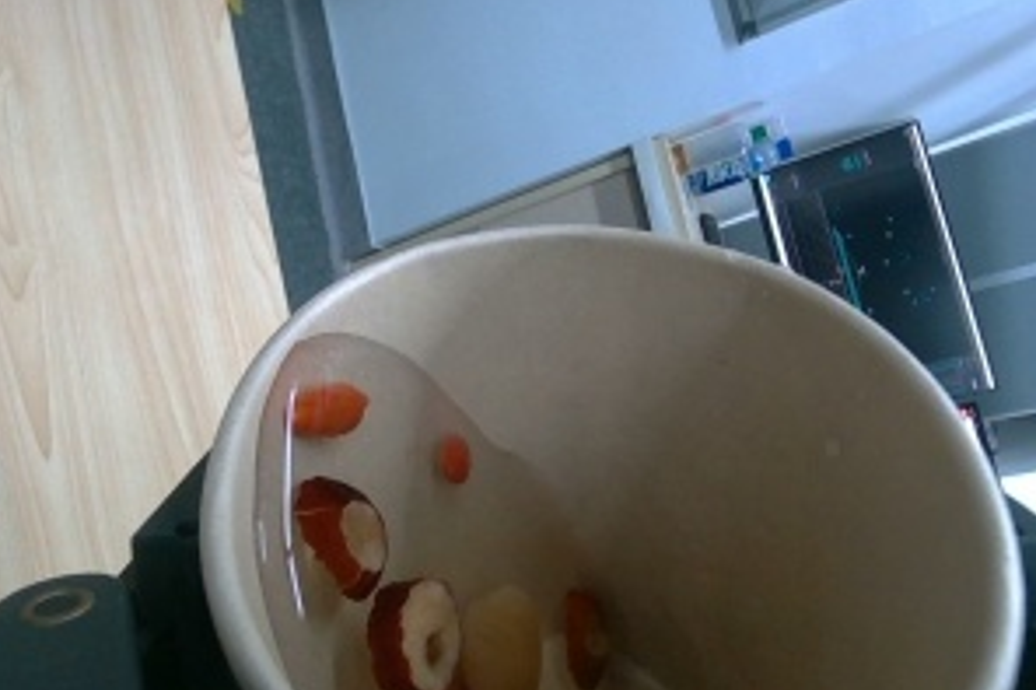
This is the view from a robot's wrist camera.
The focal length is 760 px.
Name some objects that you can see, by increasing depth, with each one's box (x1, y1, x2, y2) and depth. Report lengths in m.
1. orange goji berry: [290, 382, 368, 438]; 0.109 m
2. orange goji berry: [438, 434, 472, 483]; 0.130 m
3. black monitor: [752, 123, 994, 399]; 1.683 m

